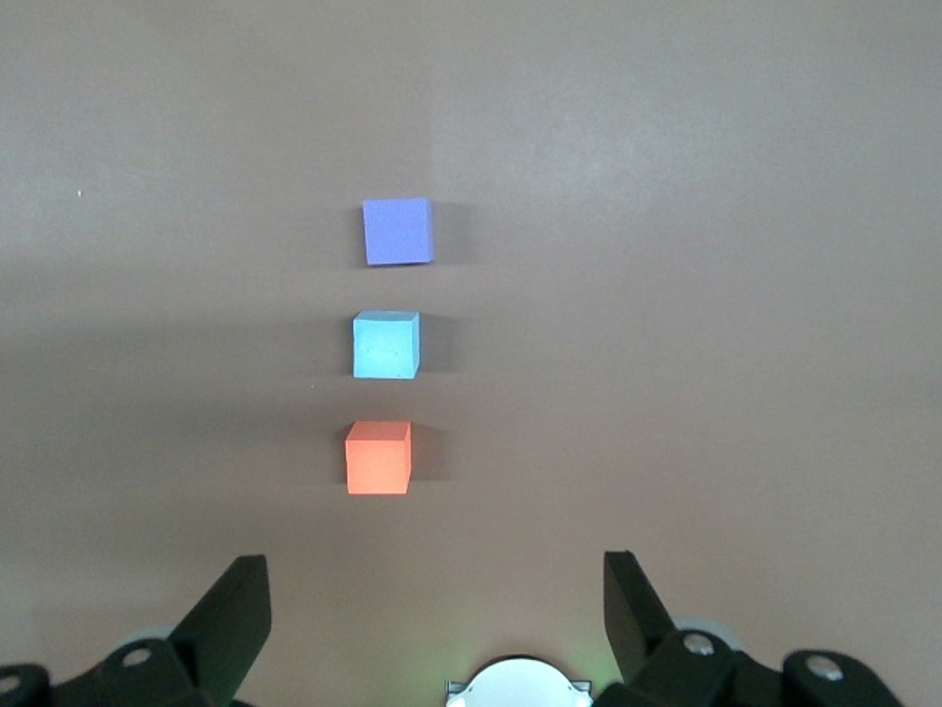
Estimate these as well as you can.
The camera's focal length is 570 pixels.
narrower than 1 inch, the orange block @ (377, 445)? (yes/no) No.
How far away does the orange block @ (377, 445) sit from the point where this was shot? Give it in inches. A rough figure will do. Looking through the camera, the orange block @ (377, 445) is about 23 inches away.
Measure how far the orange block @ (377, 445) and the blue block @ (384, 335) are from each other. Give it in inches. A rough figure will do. Going straight from the orange block @ (377, 445) to the blue block @ (384, 335) covers 5 inches.
